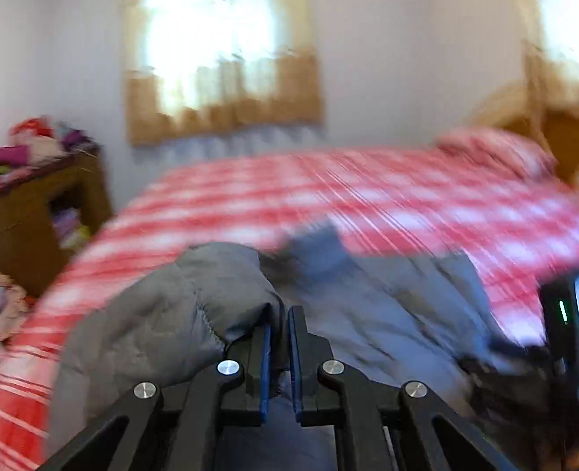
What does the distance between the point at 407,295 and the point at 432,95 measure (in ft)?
7.06

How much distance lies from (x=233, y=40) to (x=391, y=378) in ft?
6.49

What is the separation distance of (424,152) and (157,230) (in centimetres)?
114.7

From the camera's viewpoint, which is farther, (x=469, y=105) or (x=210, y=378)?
(x=469, y=105)

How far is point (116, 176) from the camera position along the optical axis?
182.4cm

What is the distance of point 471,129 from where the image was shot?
1.00m

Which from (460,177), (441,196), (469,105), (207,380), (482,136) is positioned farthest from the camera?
(469,105)

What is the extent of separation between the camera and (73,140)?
1383mm

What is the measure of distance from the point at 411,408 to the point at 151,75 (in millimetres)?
2096

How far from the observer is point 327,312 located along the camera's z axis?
0.792 feet

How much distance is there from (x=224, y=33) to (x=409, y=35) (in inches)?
54.93

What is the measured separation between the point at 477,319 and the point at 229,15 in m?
2.04

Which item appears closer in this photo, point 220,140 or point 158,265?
point 158,265

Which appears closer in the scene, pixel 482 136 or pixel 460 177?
pixel 460 177

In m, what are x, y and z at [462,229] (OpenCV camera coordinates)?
(0.331, -0.012, 0.444)

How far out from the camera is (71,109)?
1468 mm

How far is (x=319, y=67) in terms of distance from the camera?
1.66 m

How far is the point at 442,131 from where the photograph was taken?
1.74 m

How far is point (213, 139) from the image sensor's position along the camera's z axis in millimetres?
1849

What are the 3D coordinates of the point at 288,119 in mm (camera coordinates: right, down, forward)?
(-1, -819, 1802)

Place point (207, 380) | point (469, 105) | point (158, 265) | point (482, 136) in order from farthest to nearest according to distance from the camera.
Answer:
point (469, 105), point (482, 136), point (158, 265), point (207, 380)

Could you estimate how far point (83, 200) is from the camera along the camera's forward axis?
151.2 cm

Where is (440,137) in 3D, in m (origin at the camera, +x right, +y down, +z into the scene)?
(0.745, -0.480, 1.119)
